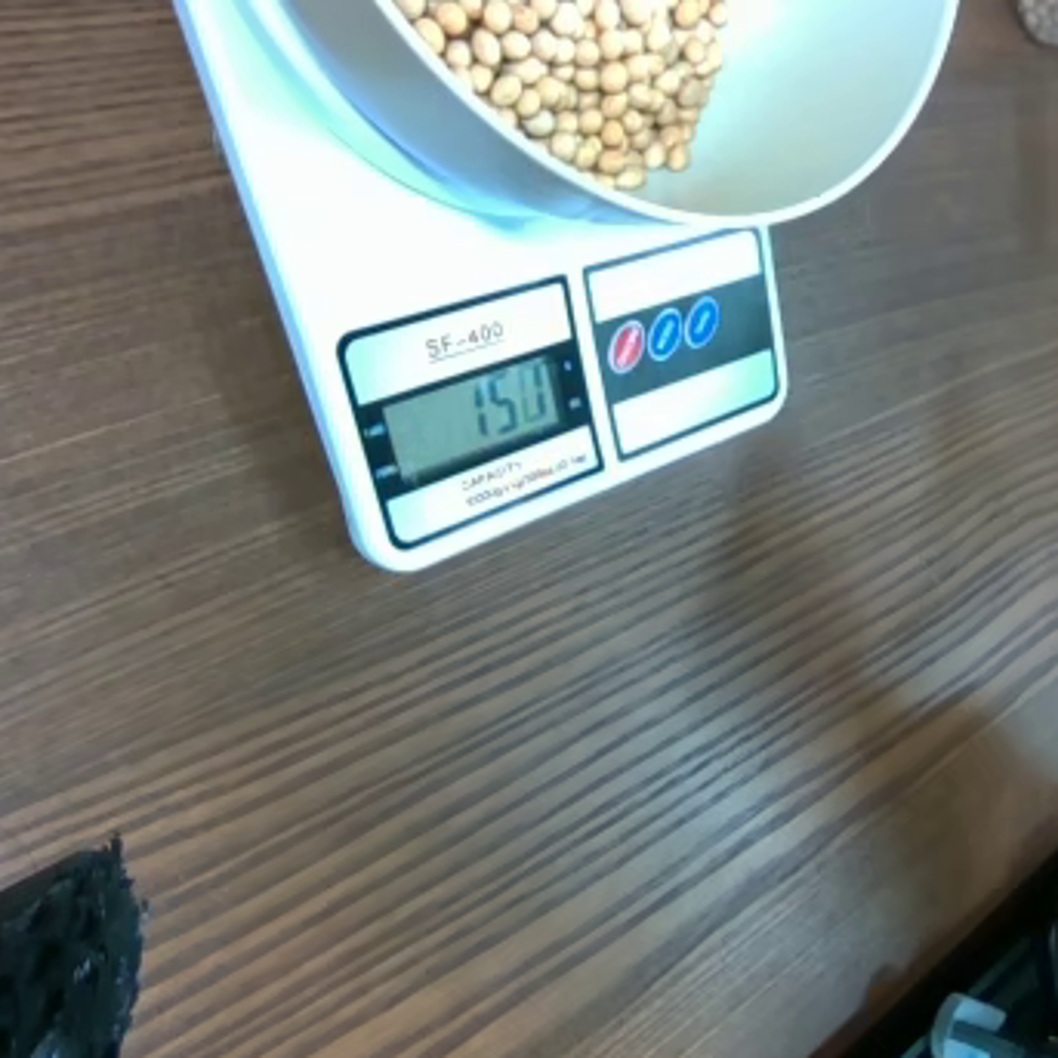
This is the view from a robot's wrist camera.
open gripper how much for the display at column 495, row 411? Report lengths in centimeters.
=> 2.1 cm
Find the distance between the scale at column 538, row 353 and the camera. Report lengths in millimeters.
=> 266 mm
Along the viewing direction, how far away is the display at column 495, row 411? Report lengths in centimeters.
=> 26.2 cm
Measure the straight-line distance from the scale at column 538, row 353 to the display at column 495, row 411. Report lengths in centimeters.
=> 2.0 cm
